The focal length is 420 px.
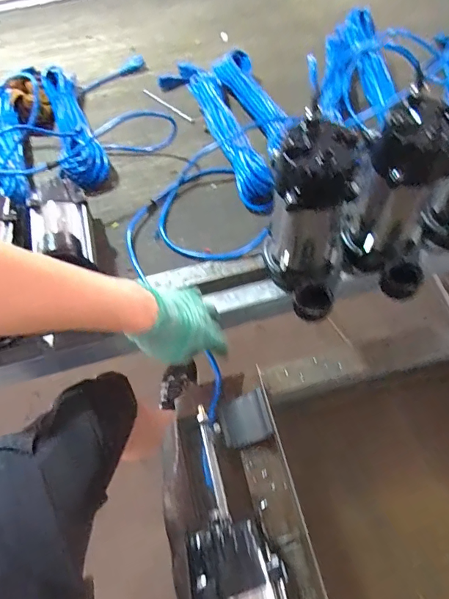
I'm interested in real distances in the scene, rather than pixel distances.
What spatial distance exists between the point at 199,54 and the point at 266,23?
0.225 metres

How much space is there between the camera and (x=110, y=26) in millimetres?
1101

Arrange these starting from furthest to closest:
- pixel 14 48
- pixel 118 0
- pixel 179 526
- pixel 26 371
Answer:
pixel 118 0 > pixel 14 48 > pixel 26 371 > pixel 179 526

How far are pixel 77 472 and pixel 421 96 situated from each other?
2.154 ft

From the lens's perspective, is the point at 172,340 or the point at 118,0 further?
the point at 118,0

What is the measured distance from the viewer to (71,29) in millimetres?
1104

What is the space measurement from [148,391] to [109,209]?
0.641 m

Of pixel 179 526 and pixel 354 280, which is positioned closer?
pixel 179 526

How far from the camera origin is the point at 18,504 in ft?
1.739

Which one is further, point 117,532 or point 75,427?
point 117,532

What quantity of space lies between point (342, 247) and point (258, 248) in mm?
135

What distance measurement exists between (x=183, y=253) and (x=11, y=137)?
0.398 metres

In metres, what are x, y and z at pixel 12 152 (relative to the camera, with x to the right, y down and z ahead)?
(-0.395, -0.274, 0.780)

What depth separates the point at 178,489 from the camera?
20.36 inches

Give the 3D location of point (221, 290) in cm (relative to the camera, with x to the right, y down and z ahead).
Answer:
(-0.4, -1.4, 65.9)

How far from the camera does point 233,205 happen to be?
0.745 meters

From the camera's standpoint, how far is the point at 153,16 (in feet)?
3.742

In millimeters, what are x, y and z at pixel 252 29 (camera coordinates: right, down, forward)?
(72, -702, 1091)

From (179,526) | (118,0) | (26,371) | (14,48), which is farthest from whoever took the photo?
(118,0)

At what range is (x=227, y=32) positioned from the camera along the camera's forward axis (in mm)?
1053

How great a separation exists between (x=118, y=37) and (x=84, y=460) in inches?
41.23

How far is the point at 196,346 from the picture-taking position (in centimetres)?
52.7

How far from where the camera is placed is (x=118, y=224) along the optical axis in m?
0.747
